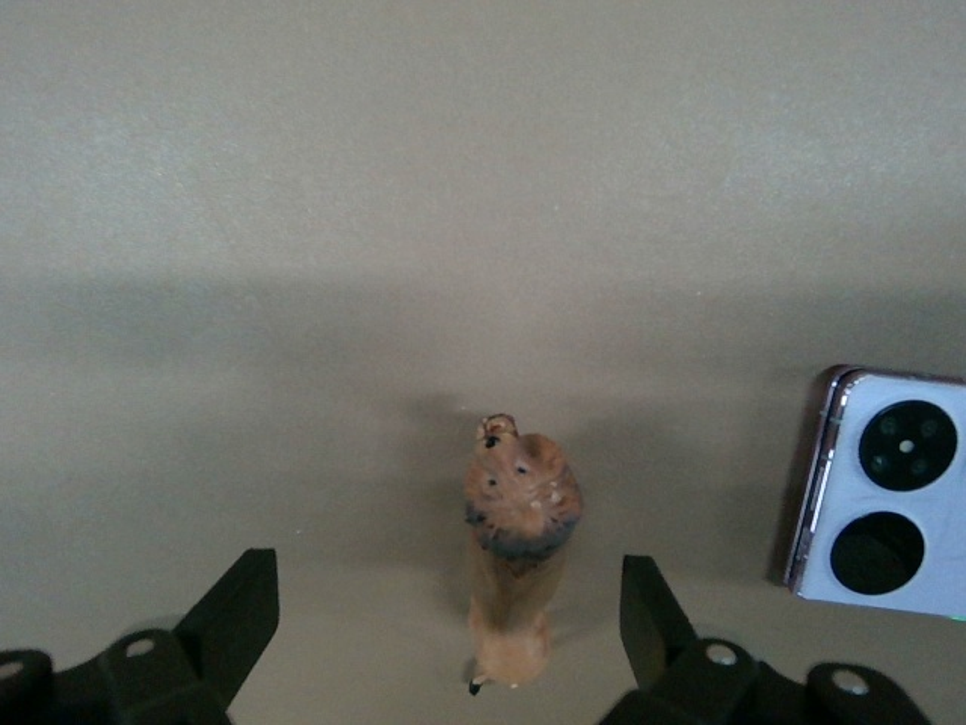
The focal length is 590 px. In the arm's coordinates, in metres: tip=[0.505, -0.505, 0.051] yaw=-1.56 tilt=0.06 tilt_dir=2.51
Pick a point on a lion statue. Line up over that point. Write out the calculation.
Lion statue: at (515, 582)
Spot straight below the gripper: (465, 517)
Gap right in the image ~ 0.018 m
Gap up in the image ~ -0.001 m
Image right, in the arm's axes = (cos(yaw), sin(yaw)) = (cos(-1.56), sin(-1.56)) = (0.011, -1.000)
Image up, in the arm's axes = (-sin(yaw), cos(yaw)) = (1.000, 0.011)
Move = gap right * image right + gap up * image up = 0.018 * (0.011, -1.000) + (-0.001) * (1.000, 0.011) = (-0.001, -0.018) m
Goal = tip + move = (0.505, -0.505) + (-0.001, -0.018) = (0.504, -0.523) m
Distance to move = sqrt((-0.001)**2 + (-0.018)**2) = 0.018 m
Already lined up (within 0.02 m)? 0.018 < 0.02, so yes
